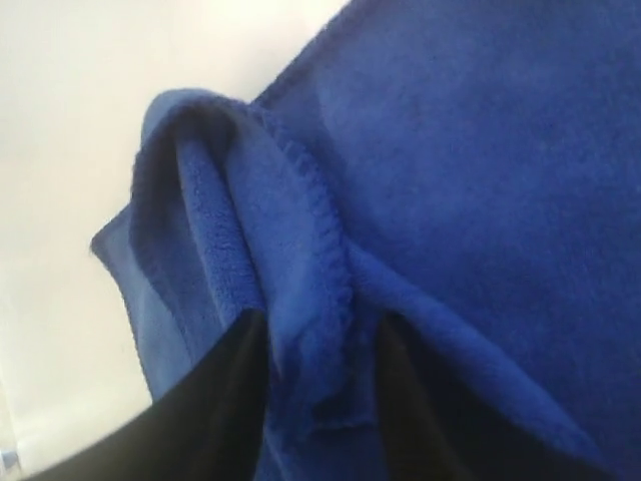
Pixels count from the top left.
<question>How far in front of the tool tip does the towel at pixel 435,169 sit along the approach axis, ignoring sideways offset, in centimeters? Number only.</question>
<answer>0.7</answer>
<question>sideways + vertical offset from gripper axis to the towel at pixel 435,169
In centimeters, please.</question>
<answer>right 2.7 / up 4.4</answer>
